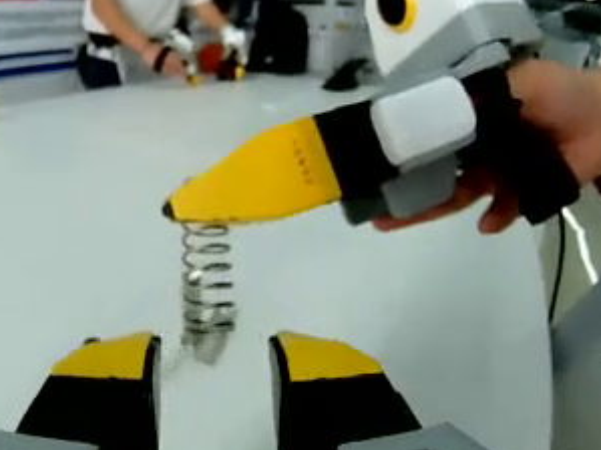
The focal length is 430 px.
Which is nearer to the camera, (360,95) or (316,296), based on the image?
(316,296)

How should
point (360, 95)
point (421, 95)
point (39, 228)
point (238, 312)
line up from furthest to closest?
point (360, 95), point (39, 228), point (238, 312), point (421, 95)

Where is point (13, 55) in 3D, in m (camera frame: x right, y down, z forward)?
(-1.567, -0.893, 1.813)

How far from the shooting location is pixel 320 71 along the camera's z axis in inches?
92.08

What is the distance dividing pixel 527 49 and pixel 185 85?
1385 mm

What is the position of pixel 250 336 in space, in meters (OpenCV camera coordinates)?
(-0.032, 0.079, 0.291)

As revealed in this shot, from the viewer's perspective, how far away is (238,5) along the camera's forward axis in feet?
7.826

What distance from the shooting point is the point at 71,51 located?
7.138 feet

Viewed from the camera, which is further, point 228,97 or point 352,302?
point 228,97

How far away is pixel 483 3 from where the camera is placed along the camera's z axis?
146 mm

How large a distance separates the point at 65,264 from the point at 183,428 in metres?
0.205

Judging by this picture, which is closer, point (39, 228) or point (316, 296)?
point (316, 296)

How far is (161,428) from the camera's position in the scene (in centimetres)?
20.9

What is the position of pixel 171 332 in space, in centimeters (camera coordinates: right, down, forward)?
(-8.5, 7.8, 28.3)

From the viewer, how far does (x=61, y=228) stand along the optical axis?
0.390m

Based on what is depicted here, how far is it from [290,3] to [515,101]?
8.598ft

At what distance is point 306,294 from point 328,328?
0.146ft

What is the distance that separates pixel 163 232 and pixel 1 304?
0.184m

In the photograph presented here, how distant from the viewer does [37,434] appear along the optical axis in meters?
0.061

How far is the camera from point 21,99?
197.6cm

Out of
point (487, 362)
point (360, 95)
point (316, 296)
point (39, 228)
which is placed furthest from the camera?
point (360, 95)

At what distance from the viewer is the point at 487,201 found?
0.550 metres

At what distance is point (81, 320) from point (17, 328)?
49 mm
